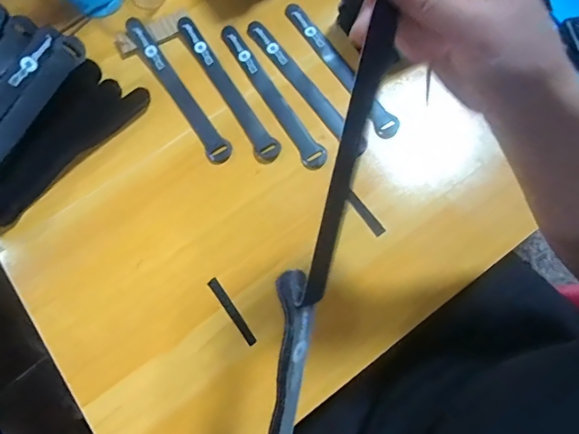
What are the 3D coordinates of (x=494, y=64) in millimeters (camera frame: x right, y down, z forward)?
(102, -76, 212)

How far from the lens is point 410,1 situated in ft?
0.673

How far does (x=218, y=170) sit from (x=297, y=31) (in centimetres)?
19.6

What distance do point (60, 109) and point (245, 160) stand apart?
20.4 cm

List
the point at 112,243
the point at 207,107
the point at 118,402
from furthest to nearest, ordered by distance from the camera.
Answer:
the point at 207,107 > the point at 112,243 > the point at 118,402

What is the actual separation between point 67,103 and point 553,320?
0.580 metres

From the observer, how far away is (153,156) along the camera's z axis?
0.449 metres

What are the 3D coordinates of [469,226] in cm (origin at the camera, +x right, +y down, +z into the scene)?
(18.0, 0.9, 42.4)

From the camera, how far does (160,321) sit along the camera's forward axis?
0.402 m

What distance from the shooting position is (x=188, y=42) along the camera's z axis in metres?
0.492

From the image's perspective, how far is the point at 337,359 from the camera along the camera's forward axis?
1.292ft

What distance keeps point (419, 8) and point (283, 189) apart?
0.798 feet

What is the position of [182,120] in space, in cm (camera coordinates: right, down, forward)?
(-11.7, -10.5, 46.3)

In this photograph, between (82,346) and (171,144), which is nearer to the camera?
(82,346)

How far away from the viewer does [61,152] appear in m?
0.454

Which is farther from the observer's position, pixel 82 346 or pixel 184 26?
pixel 184 26

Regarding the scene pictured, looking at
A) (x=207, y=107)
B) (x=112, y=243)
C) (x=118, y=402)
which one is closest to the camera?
(x=118, y=402)

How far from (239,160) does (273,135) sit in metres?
0.046

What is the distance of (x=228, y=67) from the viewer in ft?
1.587

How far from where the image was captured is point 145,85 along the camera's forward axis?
47.7cm

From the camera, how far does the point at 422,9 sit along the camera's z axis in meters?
0.207

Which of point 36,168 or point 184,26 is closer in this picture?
point 36,168

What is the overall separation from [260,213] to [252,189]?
2.8cm
